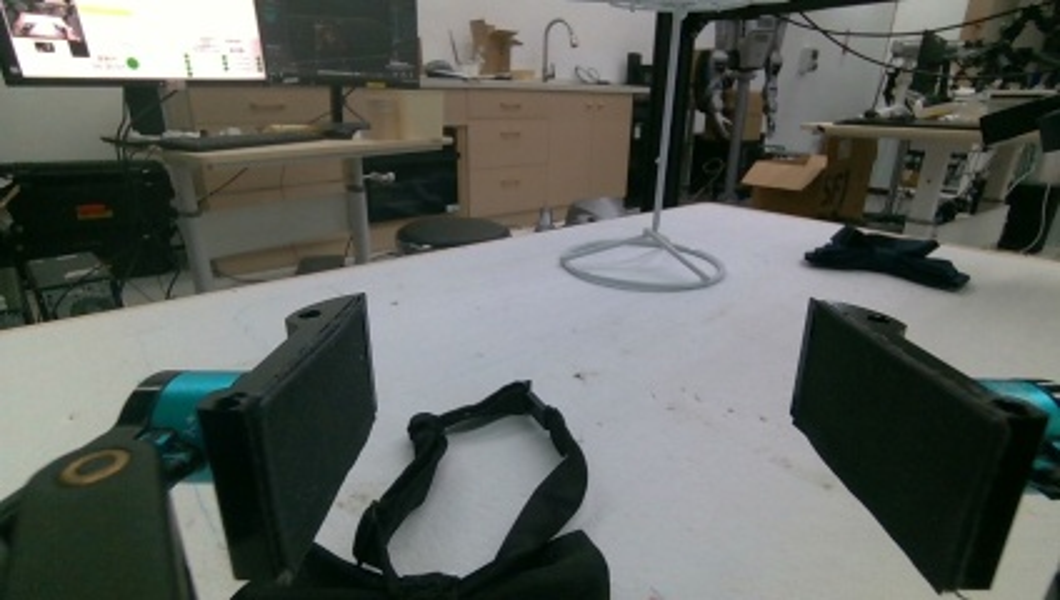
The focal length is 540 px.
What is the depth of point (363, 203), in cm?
199.3
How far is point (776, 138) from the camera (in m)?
3.73
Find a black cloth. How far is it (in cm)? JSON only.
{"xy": [858, 251], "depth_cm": 46.7}
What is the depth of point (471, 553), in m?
0.17
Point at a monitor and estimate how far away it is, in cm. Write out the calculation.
Pixel: (343, 43)
Endpoints: (263, 43), (418, 43)
Size in the image = 418 − 263 = 155 px
Actual size ≈ 49.7 cm
Distance = focal length × actual size / size in the image = 540 × 49.7 / 155 = 173.1 cm
